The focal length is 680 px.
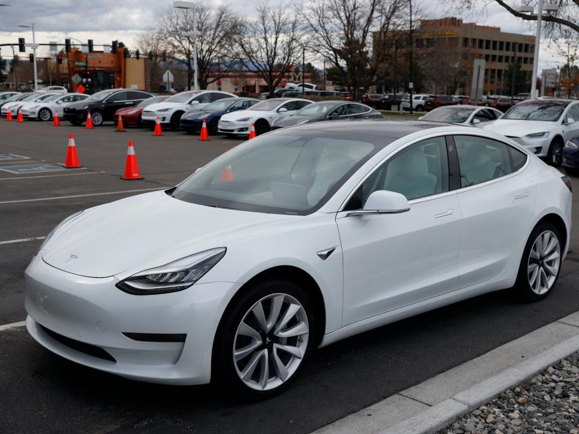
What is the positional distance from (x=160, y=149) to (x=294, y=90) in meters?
57.3

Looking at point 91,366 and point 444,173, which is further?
point 444,173

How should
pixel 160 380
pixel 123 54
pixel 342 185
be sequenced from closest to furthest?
pixel 160 380, pixel 342 185, pixel 123 54

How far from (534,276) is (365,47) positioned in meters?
46.8

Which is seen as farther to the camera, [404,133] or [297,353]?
[404,133]

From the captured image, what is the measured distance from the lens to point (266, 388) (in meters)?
3.73

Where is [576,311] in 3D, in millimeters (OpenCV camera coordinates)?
(2281, 756, 5430)

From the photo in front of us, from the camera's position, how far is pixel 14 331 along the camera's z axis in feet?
15.6

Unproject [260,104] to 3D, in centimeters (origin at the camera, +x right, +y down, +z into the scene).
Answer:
(-107, -411, 2497)

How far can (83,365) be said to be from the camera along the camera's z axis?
355 centimetres

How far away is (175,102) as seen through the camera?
93.2 feet

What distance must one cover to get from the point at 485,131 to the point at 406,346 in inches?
74.9

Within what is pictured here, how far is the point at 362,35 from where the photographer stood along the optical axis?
50188 millimetres

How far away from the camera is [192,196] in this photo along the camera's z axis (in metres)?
4.59

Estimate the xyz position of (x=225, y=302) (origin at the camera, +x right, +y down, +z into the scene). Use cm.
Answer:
(-33, 43, 346)

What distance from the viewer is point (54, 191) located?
37.1 ft

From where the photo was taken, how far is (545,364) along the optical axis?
4117mm

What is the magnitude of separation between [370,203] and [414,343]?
4.00 ft

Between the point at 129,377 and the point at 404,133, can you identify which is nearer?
the point at 129,377

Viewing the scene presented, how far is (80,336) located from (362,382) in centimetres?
165

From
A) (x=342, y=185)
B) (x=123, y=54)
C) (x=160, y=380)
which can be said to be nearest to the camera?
(x=160, y=380)

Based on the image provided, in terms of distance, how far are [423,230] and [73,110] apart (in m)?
28.2

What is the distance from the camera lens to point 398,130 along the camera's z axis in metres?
4.86
